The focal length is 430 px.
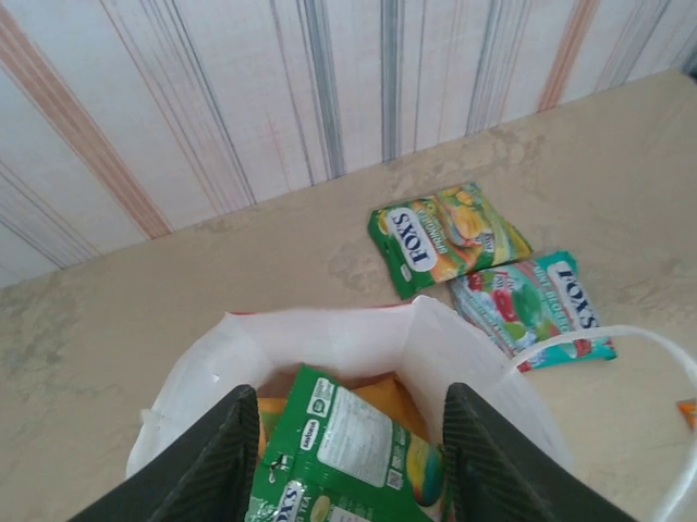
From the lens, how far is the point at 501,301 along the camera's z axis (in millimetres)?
480

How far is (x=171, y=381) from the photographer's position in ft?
0.773

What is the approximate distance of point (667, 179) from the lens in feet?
1.907

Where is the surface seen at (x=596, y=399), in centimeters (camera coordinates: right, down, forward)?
(26.7, 15.0, 44.6)

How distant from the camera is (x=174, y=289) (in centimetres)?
55.6

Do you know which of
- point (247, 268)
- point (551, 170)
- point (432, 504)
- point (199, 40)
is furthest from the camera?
point (551, 170)

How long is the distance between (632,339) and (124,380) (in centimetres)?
58.8

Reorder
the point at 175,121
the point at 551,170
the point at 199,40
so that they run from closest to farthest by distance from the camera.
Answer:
the point at 199,40 < the point at 175,121 < the point at 551,170

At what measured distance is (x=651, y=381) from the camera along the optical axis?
1.478 feet

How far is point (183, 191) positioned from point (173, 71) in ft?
0.553

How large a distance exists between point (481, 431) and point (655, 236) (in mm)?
601

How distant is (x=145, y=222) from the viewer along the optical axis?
573 millimetres

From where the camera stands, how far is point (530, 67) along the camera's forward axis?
1.924 ft

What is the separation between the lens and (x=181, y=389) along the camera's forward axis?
0.241 metres

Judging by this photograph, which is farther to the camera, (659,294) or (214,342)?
(659,294)

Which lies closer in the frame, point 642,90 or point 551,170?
point 551,170

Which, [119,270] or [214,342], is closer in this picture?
[214,342]

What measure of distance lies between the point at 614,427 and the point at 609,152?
0.391 meters

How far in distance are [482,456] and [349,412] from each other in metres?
0.269

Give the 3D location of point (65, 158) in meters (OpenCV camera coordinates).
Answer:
(-0.304, -0.109, 0.459)

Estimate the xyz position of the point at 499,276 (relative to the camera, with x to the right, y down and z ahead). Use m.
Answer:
(0.183, 0.022, 0.499)

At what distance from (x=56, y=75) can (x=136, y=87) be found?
0.068 m

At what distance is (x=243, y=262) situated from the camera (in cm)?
56.8
